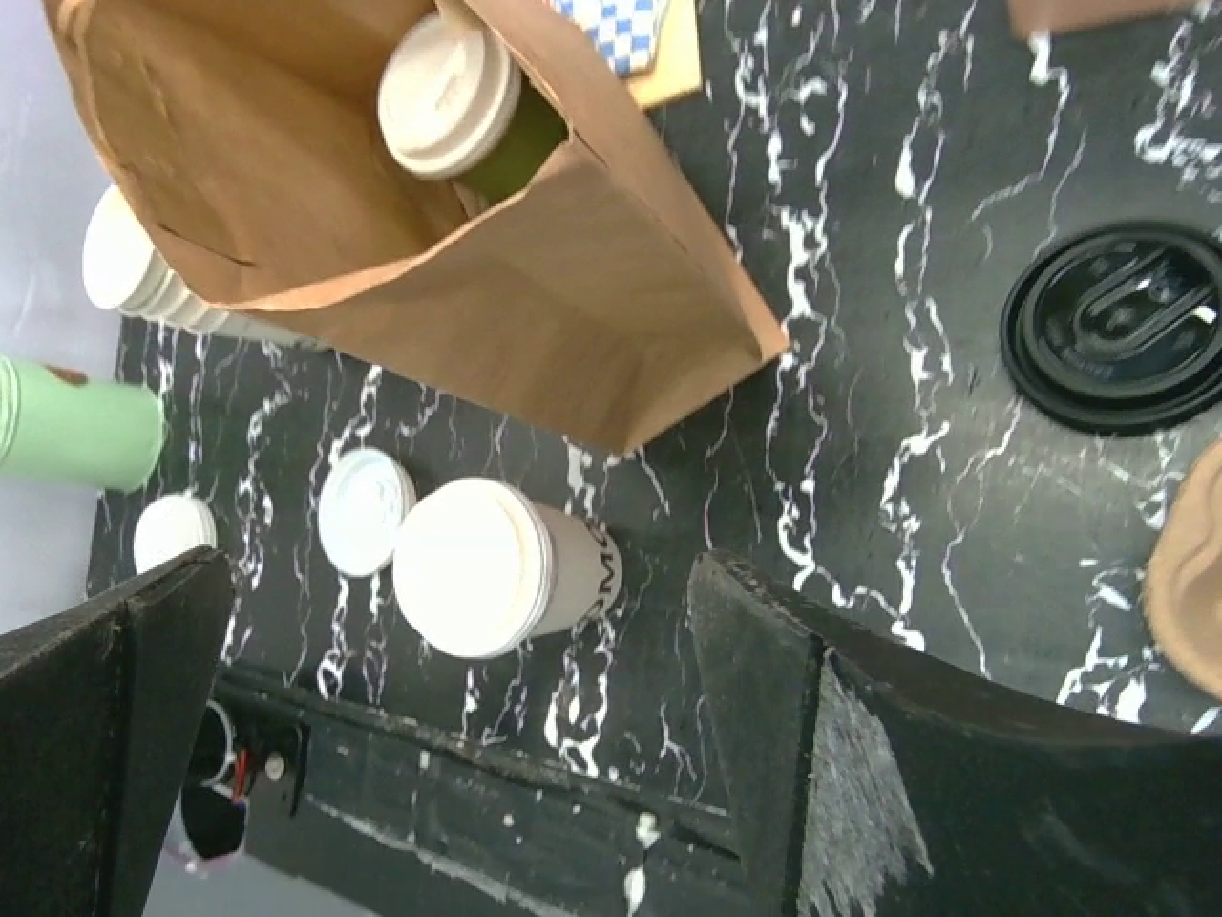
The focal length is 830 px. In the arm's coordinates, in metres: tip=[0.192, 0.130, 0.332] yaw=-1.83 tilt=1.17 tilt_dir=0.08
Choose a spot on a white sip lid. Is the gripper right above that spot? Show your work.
White sip lid: pixel (447, 86)
Going straight down, the gripper lands at: (884, 594)
Gap right in the image ~ -0.160 m
Gap up in the image ~ 0.263 m
Image right, in the arm's axes = (cos(yaw), sin(yaw)) = (cos(-1.83), sin(-1.83)) = (-0.256, -0.967)
Image up, in the arm's axes = (-sin(yaw), cos(yaw)) = (0.967, -0.256)
Move = gap right * image right + gap up * image up = -0.160 * (-0.256, -0.967) + 0.263 * (0.967, -0.256) = (0.295, 0.087) m
Goal = tip + move = (0.192, 0.130) + (0.295, 0.087) = (0.487, 0.217) m
Length of the move = sqrt(0.295**2 + 0.087**2) = 0.308 m
Lined up (within 0.02 m)? 0.308 >= 0.02, so no
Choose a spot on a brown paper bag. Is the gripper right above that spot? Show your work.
Brown paper bag: pixel (566, 306)
Going straight down, the gripper lands at: (884, 594)
Gap right in the image ~ -0.073 m
Gap up in the image ~ 0.112 m
Image right, in the arm's axes = (cos(yaw), sin(yaw)) = (cos(-1.83), sin(-1.83)) = (-0.256, -0.967)
Image up, in the arm's axes = (-sin(yaw), cos(yaw)) = (0.967, -0.256)
Move = gap right * image right + gap up * image up = -0.073 * (-0.256, -0.967) + 0.112 * (0.967, -0.256) = (0.127, 0.042) m
Goal = tip + move = (0.192, 0.130) + (0.127, 0.042) = (0.319, 0.172) m
Length of the move = sqrt(0.127**2 + 0.042**2) = 0.134 m
Lined up (within 0.02 m)? 0.134 >= 0.02, so no
